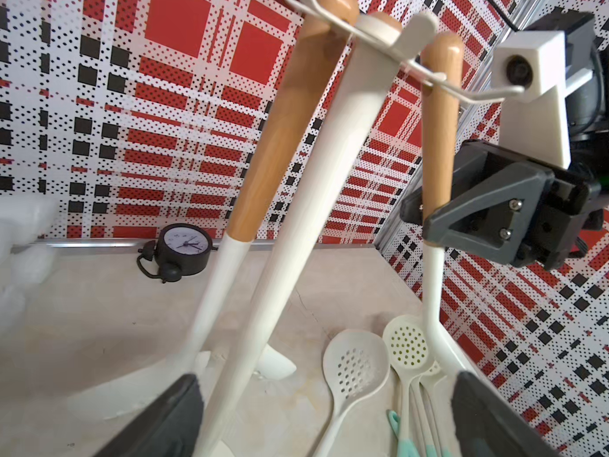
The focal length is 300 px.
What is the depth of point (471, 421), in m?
0.083
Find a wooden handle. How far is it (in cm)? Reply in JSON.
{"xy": [260, 180], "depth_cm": 15.5}
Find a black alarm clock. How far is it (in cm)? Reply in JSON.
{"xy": [178, 251], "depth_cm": 49.9}
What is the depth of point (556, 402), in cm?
63.0
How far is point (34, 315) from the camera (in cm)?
35.7
